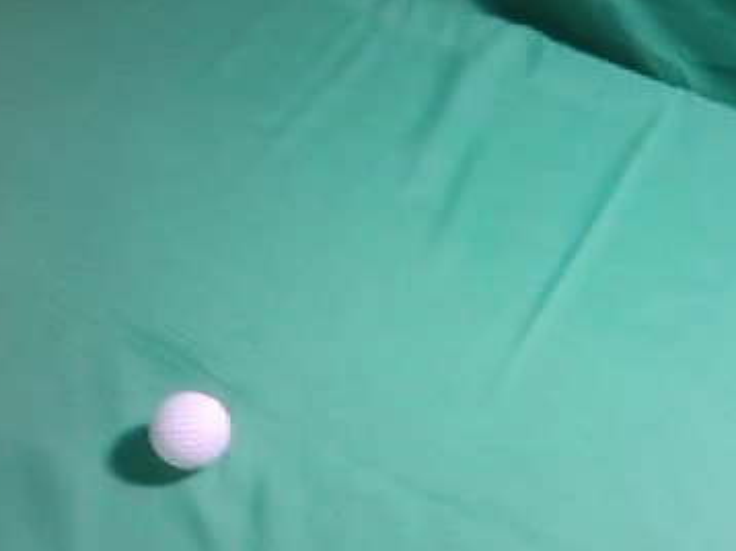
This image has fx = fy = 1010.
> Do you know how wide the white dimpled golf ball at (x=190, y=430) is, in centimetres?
4.0 cm
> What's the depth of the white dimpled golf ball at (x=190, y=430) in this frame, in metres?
0.528 m
